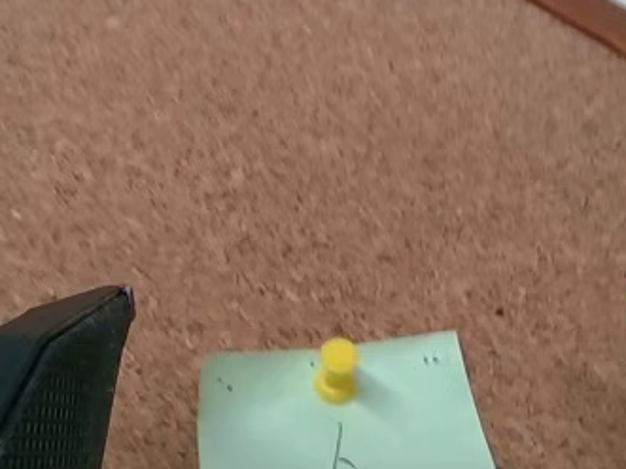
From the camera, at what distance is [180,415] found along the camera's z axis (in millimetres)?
131

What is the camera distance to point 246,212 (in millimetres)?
158

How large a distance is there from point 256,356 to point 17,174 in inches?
2.63

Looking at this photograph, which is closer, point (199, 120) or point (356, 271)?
point (356, 271)

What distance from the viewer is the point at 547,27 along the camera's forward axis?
0.208 m

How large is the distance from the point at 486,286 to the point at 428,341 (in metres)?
0.020

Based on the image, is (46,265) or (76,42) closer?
(46,265)

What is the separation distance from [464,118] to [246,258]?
6.8 centimetres

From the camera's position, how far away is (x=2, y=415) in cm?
6.7

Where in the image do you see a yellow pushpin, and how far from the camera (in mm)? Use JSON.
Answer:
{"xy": [337, 369], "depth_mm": 127}

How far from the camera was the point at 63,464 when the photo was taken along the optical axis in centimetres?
7.8

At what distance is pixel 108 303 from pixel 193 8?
0.123 meters

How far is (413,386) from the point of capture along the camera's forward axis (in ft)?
0.450

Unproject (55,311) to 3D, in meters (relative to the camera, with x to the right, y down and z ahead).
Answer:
(-0.031, 0.009, 0.090)

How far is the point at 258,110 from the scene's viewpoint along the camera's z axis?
6.96 inches

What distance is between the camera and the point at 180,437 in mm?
128

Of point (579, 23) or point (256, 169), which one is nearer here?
point (256, 169)

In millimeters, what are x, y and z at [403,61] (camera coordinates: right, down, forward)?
(24, -45, 193)
